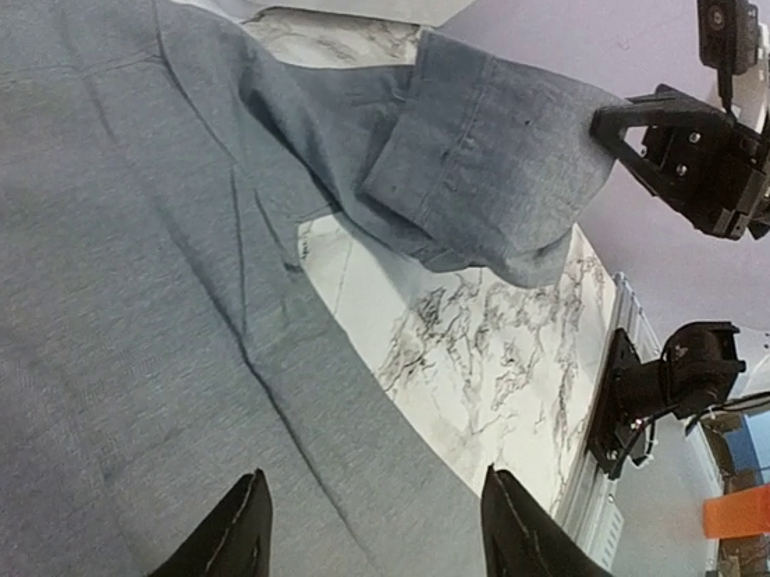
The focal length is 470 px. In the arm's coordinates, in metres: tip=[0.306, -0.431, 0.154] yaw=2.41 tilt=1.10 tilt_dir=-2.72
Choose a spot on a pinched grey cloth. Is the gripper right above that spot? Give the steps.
Pinched grey cloth: at (132, 347)
Going straight down, the gripper lands at: (193, 488)
Gap right in the image ≈ -0.037 m
Gap up in the image ≈ 0.061 m
Image right, in the arm's axes = (cos(yaw), sin(yaw)) = (cos(2.41), sin(2.41)) = (-0.744, 0.668)
Image up, in the arm's axes = (-sin(yaw), cos(yaw)) = (-0.668, -0.744)
Move = gap right × image right + gap up × image up = -0.037 × (-0.744, 0.668) + 0.061 × (-0.668, -0.744) = (-0.013, -0.070) m
Target = tip + move = (0.306, -0.431) + (-0.013, -0.070) = (0.293, -0.501) m
Length of the move = √((-0.013)² + (-0.070)²) = 0.071 m
Lined up (within 0.02 m)? 0.071 ≥ 0.02, so no
